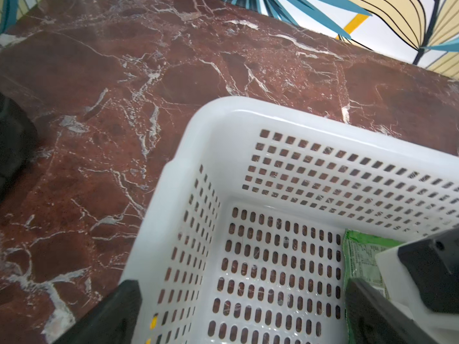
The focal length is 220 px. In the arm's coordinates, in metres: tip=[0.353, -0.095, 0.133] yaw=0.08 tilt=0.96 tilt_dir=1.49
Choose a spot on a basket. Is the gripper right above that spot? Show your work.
Basket: pixel (273, 177)
Spot straight below the gripper: (214, 285)
Error right in the image ≈ 0.045 m
Error up in the image ≈ 0.083 m
Image right, in the arm's axes = (cos(yaw), sin(yaw)) = (cos(0.08), sin(0.08)) = (0.997, 0.080)
Image up, in the arm's axes = (-sin(yaw), cos(yaw)) = (-0.080, 0.997)
Move = error right × image right + error up × image up = 0.045 × (0.997, 0.080) + 0.083 × (-0.080, 0.997) = (0.038, 0.086) m
New position = tip + move = (0.353, -0.095) + (0.038, 0.086) = (0.391, -0.009) m
Distance to move = √(0.038² + 0.086²) = 0.094 m
Lined up (within 0.02 m)? 0.094 ≥ 0.02, so no
